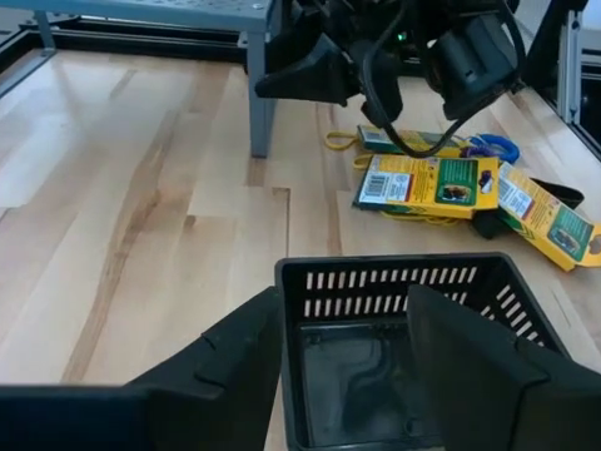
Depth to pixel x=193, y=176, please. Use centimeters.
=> approx. 38.3 cm
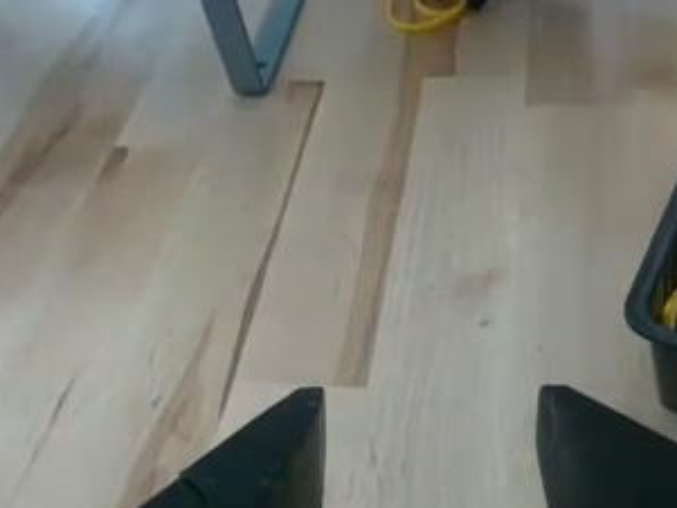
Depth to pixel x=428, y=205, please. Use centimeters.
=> approx. 27.1 cm
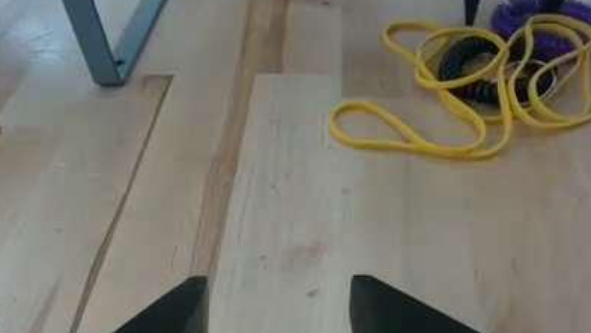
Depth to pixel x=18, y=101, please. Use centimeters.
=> approx. 24.8 cm
